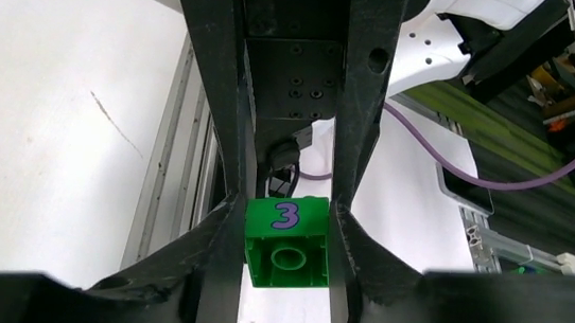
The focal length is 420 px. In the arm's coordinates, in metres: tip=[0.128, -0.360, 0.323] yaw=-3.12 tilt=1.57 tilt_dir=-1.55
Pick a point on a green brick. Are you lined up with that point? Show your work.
Green brick: pixel (285, 229)
Where the gripper would land, going straight down: (283, 213)
Offset right in the picture: about 0.002 m
Offset up in the picture: about -0.005 m
Picture right, in the arm's axes = (cos(yaw), sin(yaw)) = (cos(-3.12), sin(-3.12)) = (-1.000, -0.022)
Picture up, in the arm's axes = (-sin(yaw), cos(yaw)) = (0.022, -1.000)
Move = offset right * picture right + offset up * picture up = 0.002 * (-1.000, -0.022) + (-0.005) * (0.022, -1.000) = (-0.002, 0.005) m
Goal = tip + move = (0.128, -0.360) + (-0.002, 0.005) = (0.126, -0.355) m
Length of the move = sqrt((-0.002)^2 + 0.005^2) = 0.005 m
Lined up (within 0.02 m)? 0.005 < 0.02, so yes
